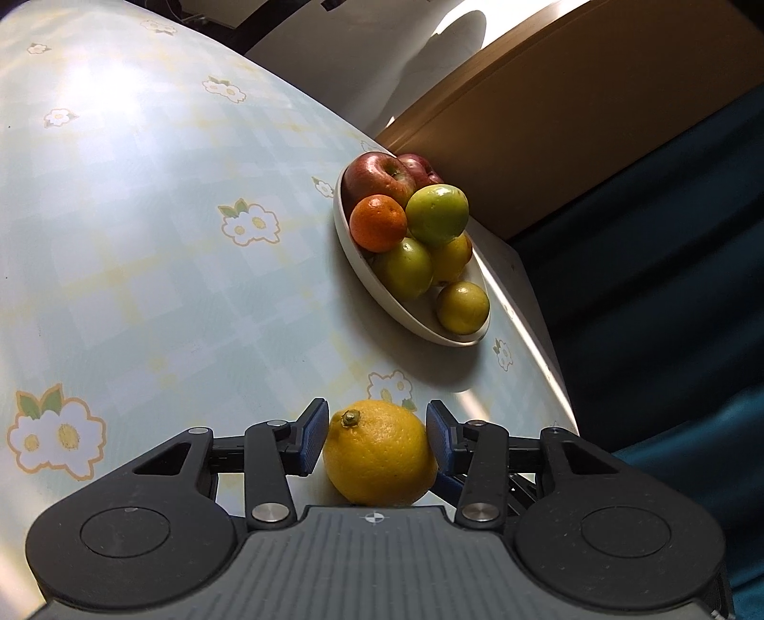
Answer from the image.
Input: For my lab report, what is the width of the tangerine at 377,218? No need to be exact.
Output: About 42 millimeters, judging by the image.
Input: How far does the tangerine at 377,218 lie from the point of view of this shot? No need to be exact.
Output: The camera is 241 millimeters from the tangerine at 377,218.
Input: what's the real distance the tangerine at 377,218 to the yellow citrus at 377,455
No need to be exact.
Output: They're about 167 millimeters apart.
